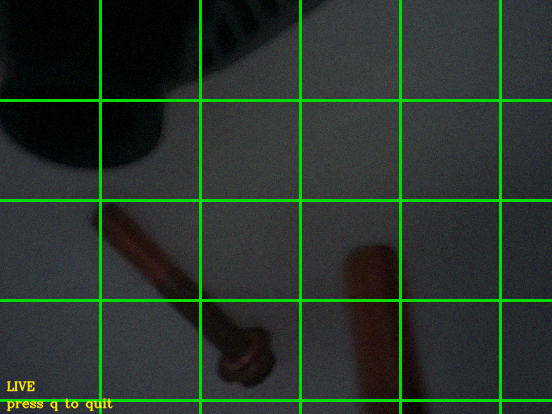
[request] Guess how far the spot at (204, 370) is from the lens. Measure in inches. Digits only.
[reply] 8.1
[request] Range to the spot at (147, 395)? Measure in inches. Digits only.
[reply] 7.8
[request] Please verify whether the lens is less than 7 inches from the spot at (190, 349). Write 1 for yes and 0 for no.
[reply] 0
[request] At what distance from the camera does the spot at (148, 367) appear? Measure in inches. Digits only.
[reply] 8.2
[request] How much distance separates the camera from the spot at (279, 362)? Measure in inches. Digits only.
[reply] 8.1
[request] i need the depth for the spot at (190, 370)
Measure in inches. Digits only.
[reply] 8.1
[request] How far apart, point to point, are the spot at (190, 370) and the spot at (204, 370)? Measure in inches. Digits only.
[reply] 0.3
